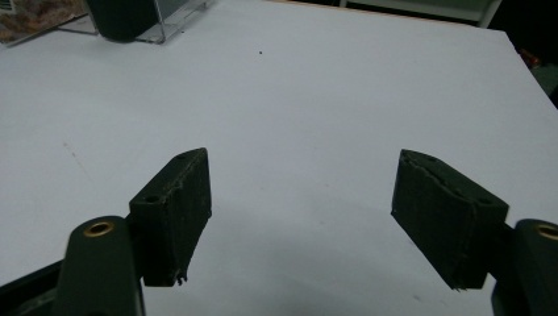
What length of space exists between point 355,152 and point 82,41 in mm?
303

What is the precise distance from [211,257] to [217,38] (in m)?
0.247

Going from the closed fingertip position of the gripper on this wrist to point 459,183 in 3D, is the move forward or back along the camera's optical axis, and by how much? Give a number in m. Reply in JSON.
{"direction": "back", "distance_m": 0.037}

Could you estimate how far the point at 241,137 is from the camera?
200mm

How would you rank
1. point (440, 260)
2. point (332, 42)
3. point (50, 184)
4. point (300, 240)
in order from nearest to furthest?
point (440, 260) < point (300, 240) < point (50, 184) < point (332, 42)

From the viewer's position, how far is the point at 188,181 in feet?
0.272

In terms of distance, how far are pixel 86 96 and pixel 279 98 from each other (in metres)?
0.156

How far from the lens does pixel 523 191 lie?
17.1 cm

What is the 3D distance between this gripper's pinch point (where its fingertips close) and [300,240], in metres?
0.049

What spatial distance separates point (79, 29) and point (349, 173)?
332 millimetres

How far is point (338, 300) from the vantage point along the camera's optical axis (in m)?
0.126

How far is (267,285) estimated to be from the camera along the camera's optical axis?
5.14 inches

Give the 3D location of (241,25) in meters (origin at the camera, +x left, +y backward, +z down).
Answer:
(0.043, -0.334, -0.155)

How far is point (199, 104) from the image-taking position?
0.737ft

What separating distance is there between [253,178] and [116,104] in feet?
0.438

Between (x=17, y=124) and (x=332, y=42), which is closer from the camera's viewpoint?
(x=17, y=124)

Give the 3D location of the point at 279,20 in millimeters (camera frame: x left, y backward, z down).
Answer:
(-2, -347, -167)

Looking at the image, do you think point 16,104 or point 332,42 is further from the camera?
point 332,42

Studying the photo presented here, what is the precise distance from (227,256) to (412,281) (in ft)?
0.290

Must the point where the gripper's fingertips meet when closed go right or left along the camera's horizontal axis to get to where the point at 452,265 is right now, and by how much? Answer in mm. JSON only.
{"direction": "right", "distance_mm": 36}

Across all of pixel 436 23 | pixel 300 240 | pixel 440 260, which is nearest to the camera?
pixel 440 260

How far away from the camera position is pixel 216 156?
187mm

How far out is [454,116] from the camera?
0.222 m

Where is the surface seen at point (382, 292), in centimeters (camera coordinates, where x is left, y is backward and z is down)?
(-4.7, -12.9, 6.1)

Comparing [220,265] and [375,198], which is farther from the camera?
[375,198]

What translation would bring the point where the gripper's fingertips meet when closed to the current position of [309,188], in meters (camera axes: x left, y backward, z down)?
(-0.010, -0.057, 0.012)

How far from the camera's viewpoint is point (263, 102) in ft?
0.751
